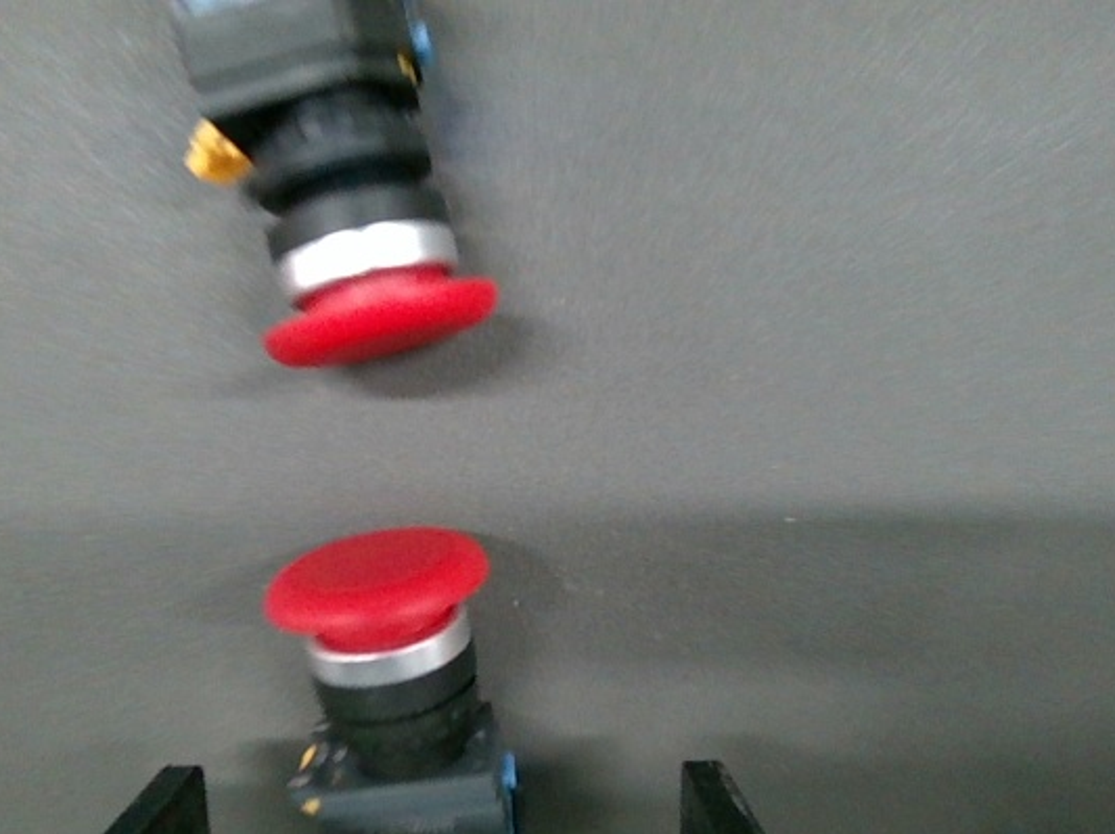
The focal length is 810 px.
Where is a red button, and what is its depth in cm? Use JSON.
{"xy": [381, 590], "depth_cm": 13.4}
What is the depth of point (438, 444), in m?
0.16
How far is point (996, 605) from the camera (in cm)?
16.3
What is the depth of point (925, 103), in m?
0.14
